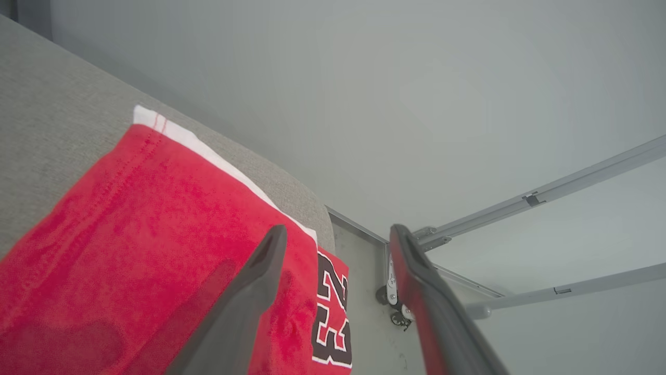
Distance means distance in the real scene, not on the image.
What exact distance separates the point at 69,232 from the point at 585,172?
2.766 feet

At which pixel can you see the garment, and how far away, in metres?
(130,250), 0.117 metres

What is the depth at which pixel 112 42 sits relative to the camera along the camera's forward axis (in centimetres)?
44.8

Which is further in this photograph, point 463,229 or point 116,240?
point 463,229

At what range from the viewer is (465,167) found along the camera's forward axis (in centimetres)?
60.3

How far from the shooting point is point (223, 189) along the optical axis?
0.156 meters

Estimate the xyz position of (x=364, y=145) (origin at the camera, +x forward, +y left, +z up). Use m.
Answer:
(0.583, -0.076, 0.143)

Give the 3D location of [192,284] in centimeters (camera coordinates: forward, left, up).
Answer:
(12.7, 6.9, -3.8)

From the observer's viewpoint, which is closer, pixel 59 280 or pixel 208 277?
pixel 59 280

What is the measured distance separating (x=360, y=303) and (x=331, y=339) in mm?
580

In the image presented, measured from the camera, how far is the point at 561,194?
61.6cm

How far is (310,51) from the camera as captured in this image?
0.433 metres

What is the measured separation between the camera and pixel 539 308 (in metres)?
0.701

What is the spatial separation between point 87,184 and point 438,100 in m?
0.518

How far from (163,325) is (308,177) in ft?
1.905

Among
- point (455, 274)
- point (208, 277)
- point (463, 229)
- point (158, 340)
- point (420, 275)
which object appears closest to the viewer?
point (420, 275)

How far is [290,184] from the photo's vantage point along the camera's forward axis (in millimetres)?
307

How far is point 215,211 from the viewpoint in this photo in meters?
0.147
